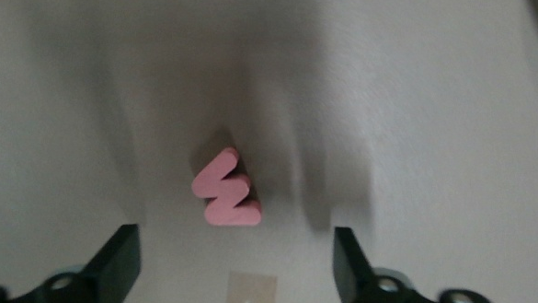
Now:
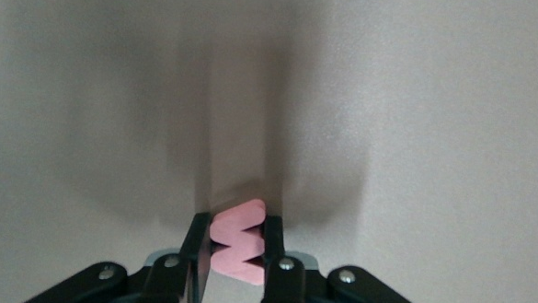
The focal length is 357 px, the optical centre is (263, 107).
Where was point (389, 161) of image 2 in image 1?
[339, 75]
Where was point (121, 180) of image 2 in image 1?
[104, 165]
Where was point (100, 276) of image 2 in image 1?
on the gripper
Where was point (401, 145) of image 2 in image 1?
[345, 56]
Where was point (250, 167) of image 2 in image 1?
[212, 118]
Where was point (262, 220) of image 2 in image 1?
[236, 164]
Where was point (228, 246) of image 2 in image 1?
[214, 198]
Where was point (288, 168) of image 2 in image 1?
[247, 110]
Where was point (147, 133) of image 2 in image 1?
[112, 115]
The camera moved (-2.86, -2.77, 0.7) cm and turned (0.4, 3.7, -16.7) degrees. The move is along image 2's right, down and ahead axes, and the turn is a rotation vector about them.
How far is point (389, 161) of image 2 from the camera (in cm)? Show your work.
Same point in image 1: (339, 75)
Lens distortion: small
With the camera's turn undone = (339, 75) rotated by (-0.4, -3.7, 16.7) degrees = (321, 97)
Shift in x = 321 - 389 = -68 px
Pixels from centre = 321 - 263 = 58 px
Depth = (focal length × move right - pixels from centre × move ahead) / shift = (357 × (-2.86) - 58 × 0.7) / (-68) = (-1021.02 - 40.6) / (-68) = -1061.62 / (-68) = 15.6 cm
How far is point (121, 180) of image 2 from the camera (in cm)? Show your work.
Same point in image 1: (104, 165)
Lens distortion: small
With the camera's turn undone = (104, 165) rotated by (-0.4, -3.7, 16.7) degrees = (65, 116)
Shift in y = 116 - 180 = -64 px
Pixels from centre = 116 - 107 = 9 px
Depth = (focal length × move down - pixels from centre × move ahead) / shift = (357 × (-2.77) - 9 × 0.7) / (-64) = (-988.89 - 6.3) / (-64) = -995.19 / (-64) = 15.5 cm
